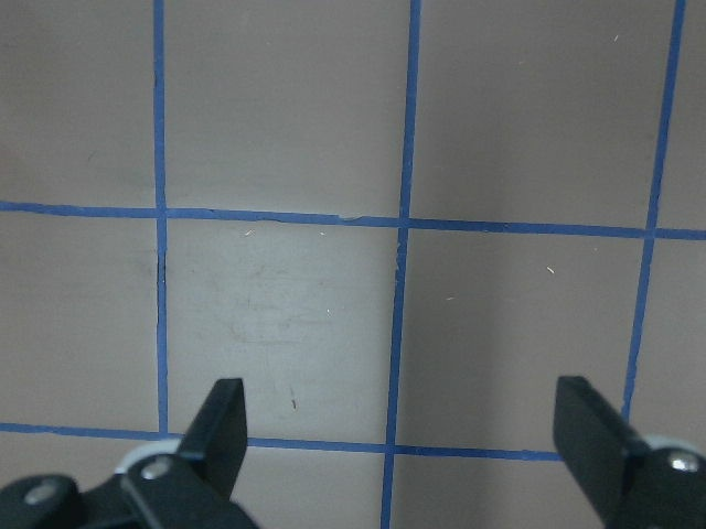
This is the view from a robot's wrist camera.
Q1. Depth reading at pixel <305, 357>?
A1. 0.528 m

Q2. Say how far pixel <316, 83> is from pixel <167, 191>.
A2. 0.178 m

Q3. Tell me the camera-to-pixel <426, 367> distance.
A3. 0.526 m

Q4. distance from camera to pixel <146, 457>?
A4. 0.100 m

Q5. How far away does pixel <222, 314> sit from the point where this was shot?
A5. 0.523 m

